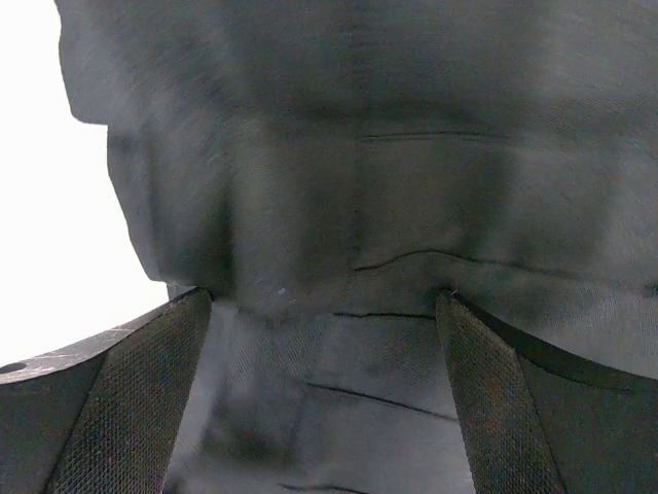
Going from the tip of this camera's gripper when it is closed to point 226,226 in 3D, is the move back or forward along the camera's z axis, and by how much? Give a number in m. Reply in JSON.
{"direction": "back", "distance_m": 0.020}

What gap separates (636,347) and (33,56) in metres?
0.20

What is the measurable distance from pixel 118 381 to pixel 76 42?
8.8 cm

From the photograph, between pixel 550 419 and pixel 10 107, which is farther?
pixel 10 107

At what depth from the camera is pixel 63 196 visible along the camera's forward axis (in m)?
0.14

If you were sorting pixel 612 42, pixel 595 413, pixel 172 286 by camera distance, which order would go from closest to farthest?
pixel 595 413 < pixel 612 42 < pixel 172 286

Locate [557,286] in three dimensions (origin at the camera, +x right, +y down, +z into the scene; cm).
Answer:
(6.9, 1.3, 12.7)

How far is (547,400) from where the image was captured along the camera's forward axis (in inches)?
2.75

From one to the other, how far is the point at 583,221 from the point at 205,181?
114 millimetres

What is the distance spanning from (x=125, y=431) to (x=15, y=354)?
16.6 cm

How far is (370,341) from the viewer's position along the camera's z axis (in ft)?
0.47

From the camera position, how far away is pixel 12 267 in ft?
0.55

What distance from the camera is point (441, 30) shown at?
0.315 feet

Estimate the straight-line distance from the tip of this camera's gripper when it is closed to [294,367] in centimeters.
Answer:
2.9

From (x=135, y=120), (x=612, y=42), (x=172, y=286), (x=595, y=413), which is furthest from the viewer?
(x=172, y=286)

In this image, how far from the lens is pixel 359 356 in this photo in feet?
0.48

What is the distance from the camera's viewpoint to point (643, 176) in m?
0.11

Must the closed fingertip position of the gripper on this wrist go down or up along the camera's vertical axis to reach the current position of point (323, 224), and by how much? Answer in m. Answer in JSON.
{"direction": "up", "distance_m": 0.025}

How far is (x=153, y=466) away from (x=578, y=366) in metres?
0.10

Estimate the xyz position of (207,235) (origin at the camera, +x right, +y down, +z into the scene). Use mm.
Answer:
(-43, -3, 132)

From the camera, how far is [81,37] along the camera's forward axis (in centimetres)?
10.5

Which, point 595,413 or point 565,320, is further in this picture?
point 565,320

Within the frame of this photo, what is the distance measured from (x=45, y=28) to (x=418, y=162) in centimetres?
10.7

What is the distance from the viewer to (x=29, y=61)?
0.369 feet

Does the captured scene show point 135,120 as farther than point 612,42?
Yes

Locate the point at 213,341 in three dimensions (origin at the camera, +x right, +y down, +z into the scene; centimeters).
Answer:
(-4.7, 3.7, 15.2)

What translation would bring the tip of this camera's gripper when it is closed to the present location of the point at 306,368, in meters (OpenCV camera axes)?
(-0.006, 0.027, 0.001)
